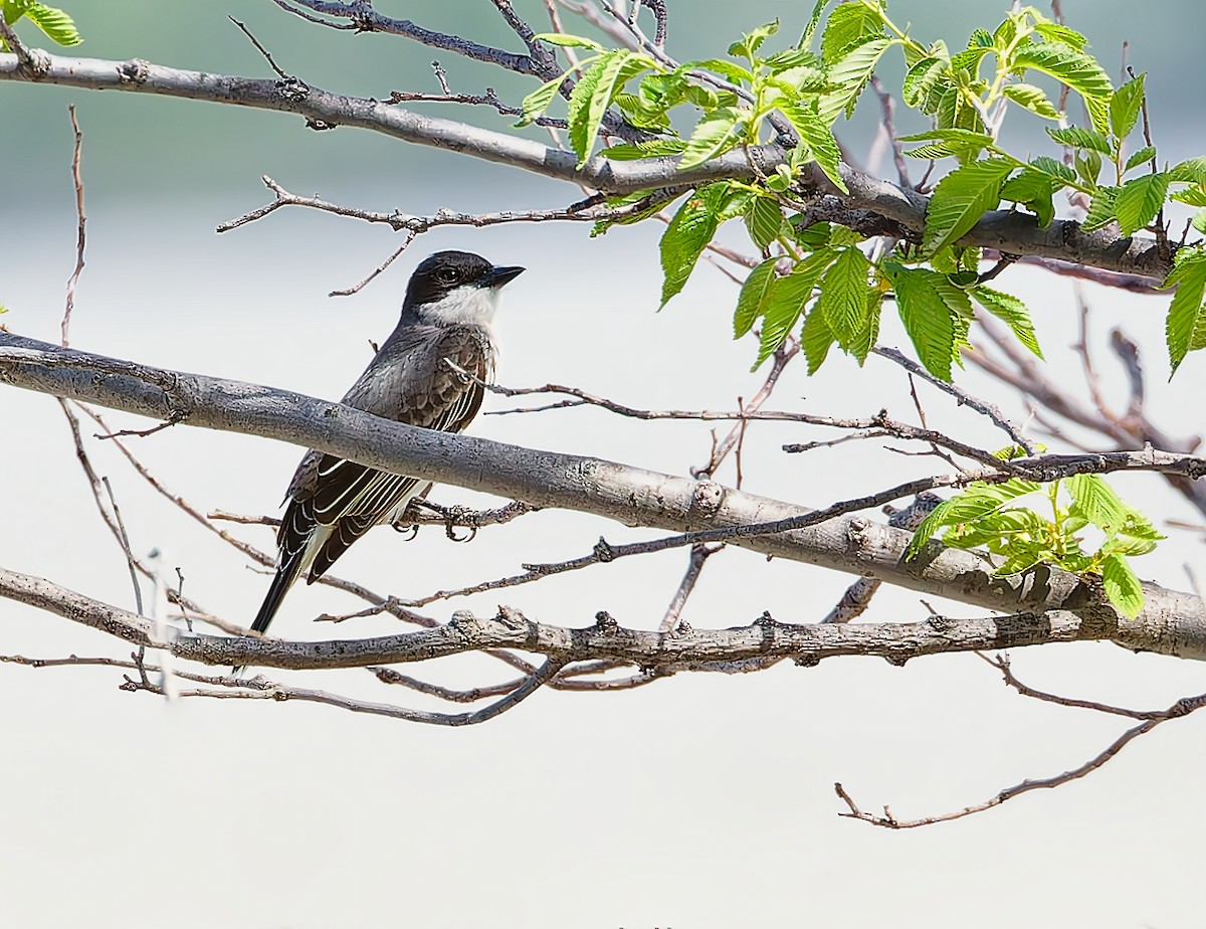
Question: The length of the leaf cluster at (x=1047, y=532) is what (millimetres)? Answer in a sentence.
Answer: The actual length of the leaf cluster at (x=1047, y=532) is close to 81 mm.

Question: how big is the green leaf at (x=688, y=236) lengthwise
Measure in millimetres. Answer in a sentence.
Answer: The maximum extent of the green leaf at (x=688, y=236) is roughly 46 mm.

Question: Estimate the physical length of the thin twig at (x=79, y=229) from the picture. Measure in millimetres. Answer in a sentence.
Answer: The longest visible dimension of the thin twig at (x=79, y=229) is 103 mm.

Question: distance from camera to the thin twig at (x=79, y=229) (millimetres)? Answer in a sentence.
Answer: Measured from the camera, the thin twig at (x=79, y=229) is 823 mm away.

Question: What's the spatial distance between the leaf cluster at (x=1047, y=532) and the thin twig at (x=79, y=229) (millimetres)? Answer in a sentence.
Answer: The real-world distance between the leaf cluster at (x=1047, y=532) and the thin twig at (x=79, y=229) is approximately 428 mm.

